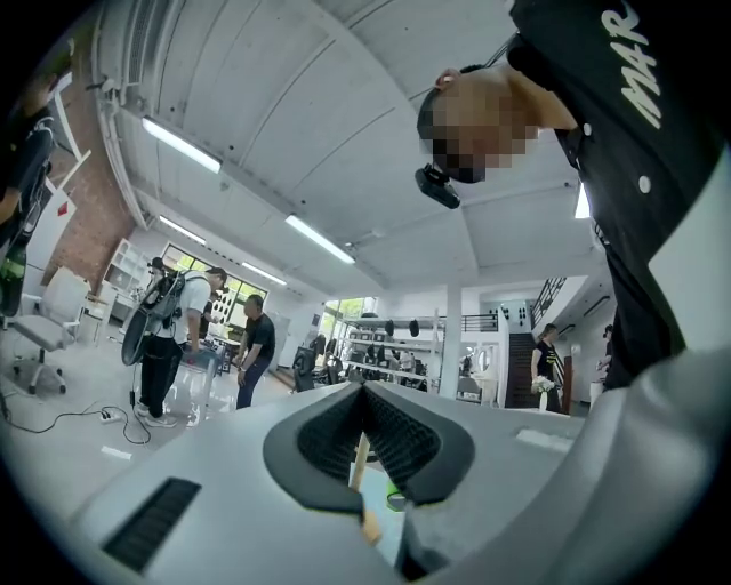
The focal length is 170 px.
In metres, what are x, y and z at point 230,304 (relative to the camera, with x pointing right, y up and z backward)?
(-4.546, -0.336, -4.945)

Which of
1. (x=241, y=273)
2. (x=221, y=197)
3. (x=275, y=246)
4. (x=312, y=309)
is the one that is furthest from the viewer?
(x=312, y=309)

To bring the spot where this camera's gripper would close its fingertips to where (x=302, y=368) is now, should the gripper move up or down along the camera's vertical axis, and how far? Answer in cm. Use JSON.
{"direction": "down", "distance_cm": 52.9}

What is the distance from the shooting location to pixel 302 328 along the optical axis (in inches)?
246.94

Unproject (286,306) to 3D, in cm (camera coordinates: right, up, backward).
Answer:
(-288.2, -44.6, -593.4)

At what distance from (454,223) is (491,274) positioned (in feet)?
4.599

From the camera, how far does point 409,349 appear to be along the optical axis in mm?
2761

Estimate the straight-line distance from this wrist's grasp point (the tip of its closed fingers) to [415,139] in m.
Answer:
1.921

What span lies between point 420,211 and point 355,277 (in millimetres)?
2445

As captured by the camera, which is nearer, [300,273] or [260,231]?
[260,231]

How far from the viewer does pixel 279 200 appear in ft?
7.111

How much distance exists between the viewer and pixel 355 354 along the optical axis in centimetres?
347.3

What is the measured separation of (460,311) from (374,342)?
1.639 m

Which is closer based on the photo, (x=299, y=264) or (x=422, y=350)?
(x=422, y=350)

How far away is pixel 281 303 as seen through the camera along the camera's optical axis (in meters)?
5.840

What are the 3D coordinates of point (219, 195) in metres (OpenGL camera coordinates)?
(-2.503, 1.695, -2.211)

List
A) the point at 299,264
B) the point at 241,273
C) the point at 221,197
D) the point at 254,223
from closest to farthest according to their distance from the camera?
the point at 221,197
the point at 254,223
the point at 299,264
the point at 241,273

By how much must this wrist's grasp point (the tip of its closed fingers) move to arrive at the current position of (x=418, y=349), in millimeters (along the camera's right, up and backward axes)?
(816, -802, -2472)

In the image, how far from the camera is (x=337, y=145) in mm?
1440

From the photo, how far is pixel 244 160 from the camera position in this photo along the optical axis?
162.6cm

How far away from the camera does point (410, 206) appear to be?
1991 millimetres

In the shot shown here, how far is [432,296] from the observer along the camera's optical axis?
711.1 cm

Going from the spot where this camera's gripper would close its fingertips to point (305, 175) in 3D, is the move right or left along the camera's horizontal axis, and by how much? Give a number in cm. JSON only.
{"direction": "left", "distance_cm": 74.8}

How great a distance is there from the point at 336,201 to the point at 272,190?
0.968 m

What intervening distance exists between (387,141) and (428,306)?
6636 mm

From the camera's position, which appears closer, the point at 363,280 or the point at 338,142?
the point at 338,142

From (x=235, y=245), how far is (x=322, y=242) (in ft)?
8.250
